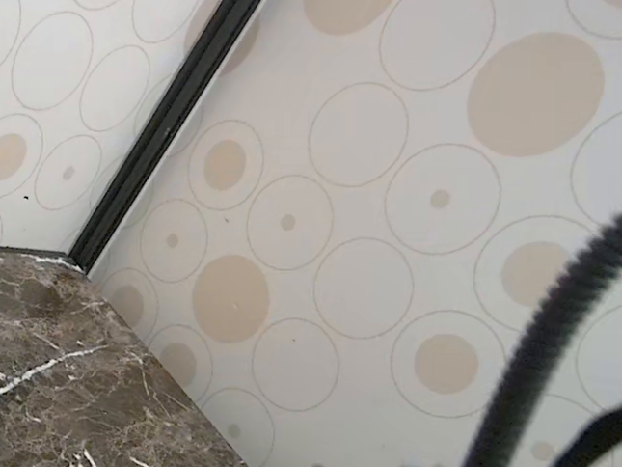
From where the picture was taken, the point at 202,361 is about 0.846 metres away.
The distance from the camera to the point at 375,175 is 0.797 metres.
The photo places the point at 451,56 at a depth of 0.782 metres.
